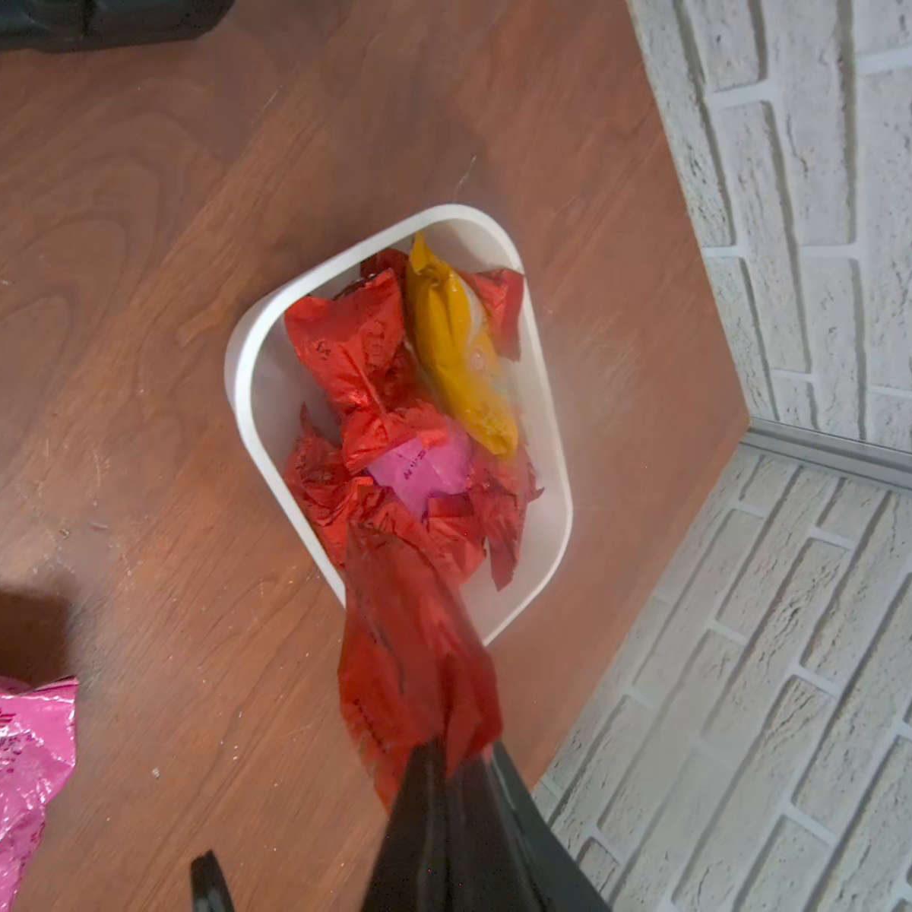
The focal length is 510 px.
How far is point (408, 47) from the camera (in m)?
0.28
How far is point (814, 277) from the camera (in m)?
0.47
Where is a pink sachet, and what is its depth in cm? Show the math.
Location: (420, 470)
Edges: (394, 491), (471, 441)
Size in pixels = sqrt((471 - 394)^2 + (491 - 441)^2) = 92 px
Real size: about 5.4 cm
Distance from the camera = focal length * real size / size in pixels = 510 * 5.4 / 92 = 29.9 cm
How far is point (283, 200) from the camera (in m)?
0.26
